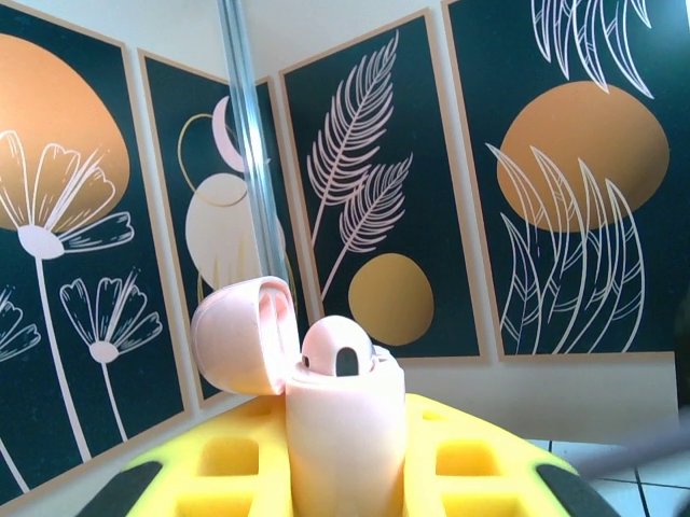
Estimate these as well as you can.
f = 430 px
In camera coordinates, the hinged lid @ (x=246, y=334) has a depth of 7 cm.
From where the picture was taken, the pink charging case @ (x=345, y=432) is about 6 cm away.
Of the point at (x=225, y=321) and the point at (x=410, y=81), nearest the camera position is the point at (x=225, y=321).
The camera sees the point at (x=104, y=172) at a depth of 64 cm.
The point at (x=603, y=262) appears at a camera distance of 65 cm.
